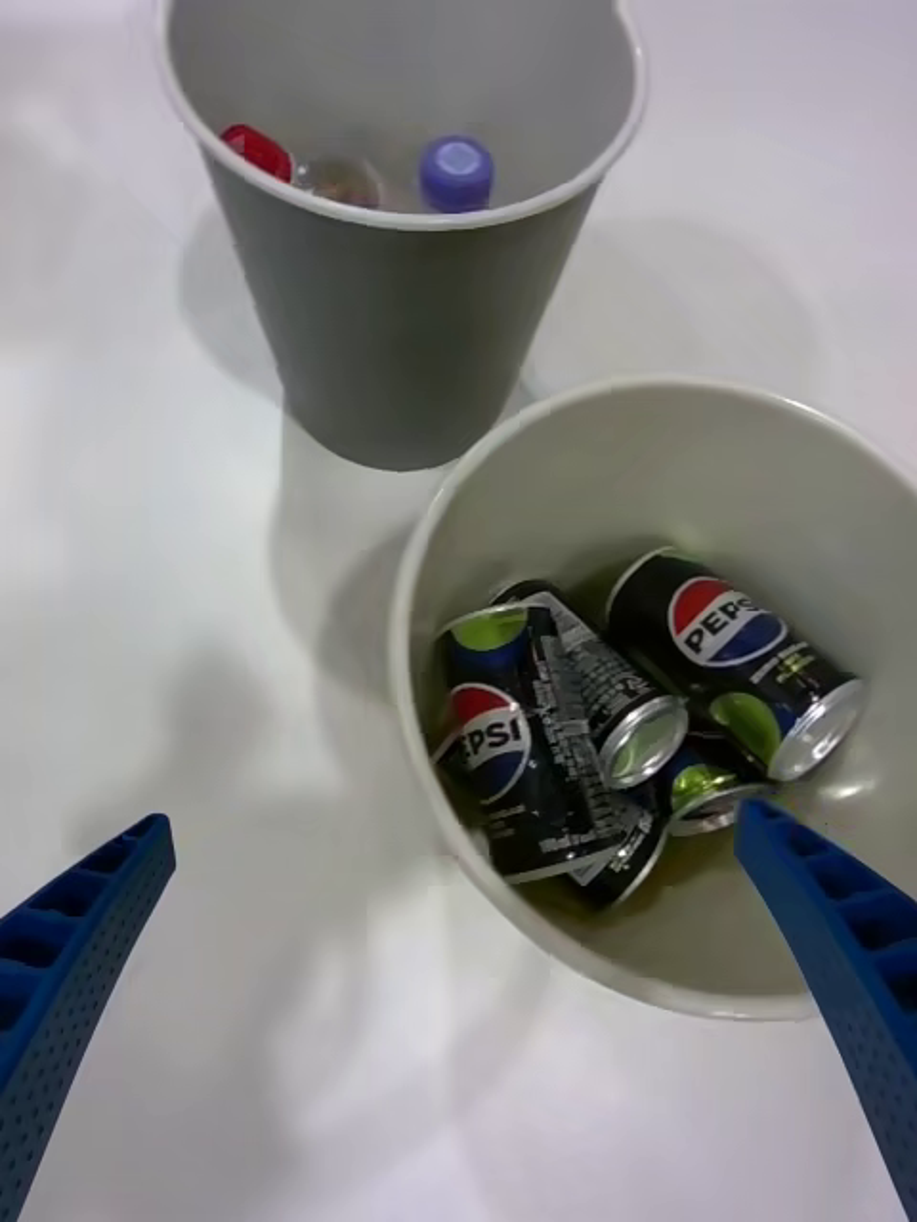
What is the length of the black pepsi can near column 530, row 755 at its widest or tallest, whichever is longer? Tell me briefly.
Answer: 0.104 m, roughly.
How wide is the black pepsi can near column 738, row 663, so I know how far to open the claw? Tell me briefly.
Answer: The black pepsi can near column 738, row 663: about 0.051 m.
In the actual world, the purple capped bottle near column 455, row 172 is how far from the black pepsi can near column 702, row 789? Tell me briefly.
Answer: Somewhere around 0.290 m.
